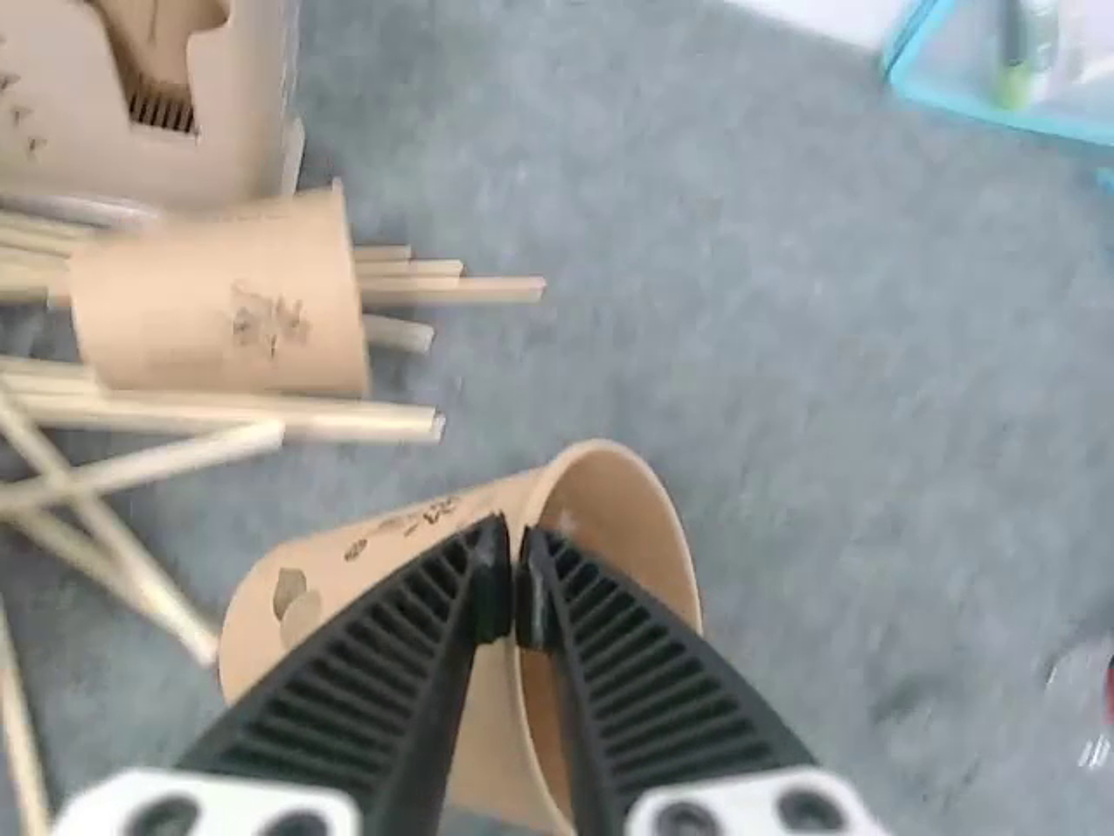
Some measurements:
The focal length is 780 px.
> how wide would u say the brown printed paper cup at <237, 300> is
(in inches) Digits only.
2.3
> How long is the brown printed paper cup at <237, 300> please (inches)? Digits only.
3.5
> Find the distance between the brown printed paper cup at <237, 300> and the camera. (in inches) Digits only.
10.1
